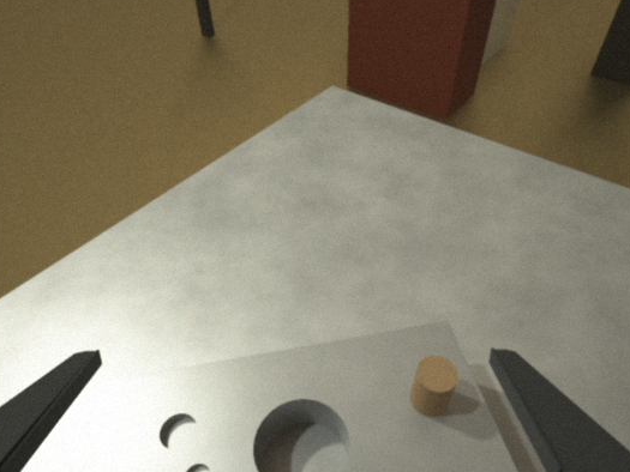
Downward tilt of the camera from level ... 44°
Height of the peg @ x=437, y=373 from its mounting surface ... 2.6 centimetres
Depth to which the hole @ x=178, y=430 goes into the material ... 0.6 centimetres
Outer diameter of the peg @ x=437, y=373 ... 1.9 centimetres
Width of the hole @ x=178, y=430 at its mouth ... 1.8 centimetres
